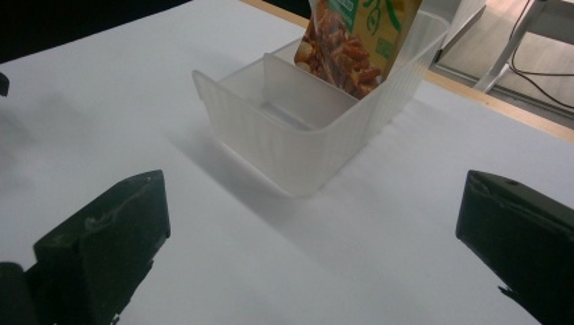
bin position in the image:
(298,152)
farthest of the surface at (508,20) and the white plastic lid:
can't see any white plastic lid
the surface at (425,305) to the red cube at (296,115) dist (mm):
no red cube in this image
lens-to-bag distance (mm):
245
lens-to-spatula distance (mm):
not in frame
